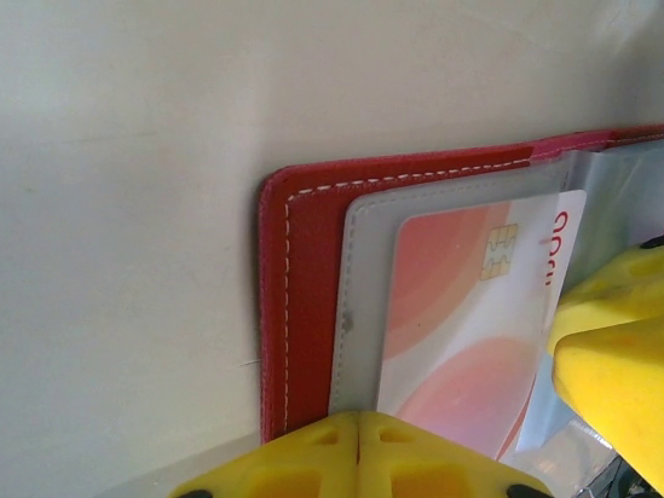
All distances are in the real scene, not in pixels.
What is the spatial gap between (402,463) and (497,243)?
0.157 feet

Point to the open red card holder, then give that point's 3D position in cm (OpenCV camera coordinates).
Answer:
[304,285], at (-0.4, 0.6, 7.3)

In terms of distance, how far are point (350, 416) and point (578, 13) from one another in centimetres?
9.4

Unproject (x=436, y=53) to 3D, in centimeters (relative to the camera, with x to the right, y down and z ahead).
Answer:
(1.7, -3.2, 7.7)

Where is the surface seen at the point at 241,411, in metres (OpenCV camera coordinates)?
(-0.015, 0.027, 0.079)

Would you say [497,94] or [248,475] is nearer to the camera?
[248,475]

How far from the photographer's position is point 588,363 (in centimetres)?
9.9

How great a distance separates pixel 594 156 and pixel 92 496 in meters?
0.119

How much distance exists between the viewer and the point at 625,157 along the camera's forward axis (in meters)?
0.119

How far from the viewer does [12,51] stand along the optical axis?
0.046 metres

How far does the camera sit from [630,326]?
0.319 feet

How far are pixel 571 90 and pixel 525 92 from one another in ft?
0.060

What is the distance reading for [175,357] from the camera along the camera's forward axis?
6.8 centimetres

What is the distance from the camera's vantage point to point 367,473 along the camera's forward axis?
2.63 inches

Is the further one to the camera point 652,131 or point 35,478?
point 652,131

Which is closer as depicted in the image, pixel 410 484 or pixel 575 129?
pixel 410 484

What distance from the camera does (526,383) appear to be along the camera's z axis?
0.126 m

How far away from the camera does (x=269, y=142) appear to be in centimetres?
6.5
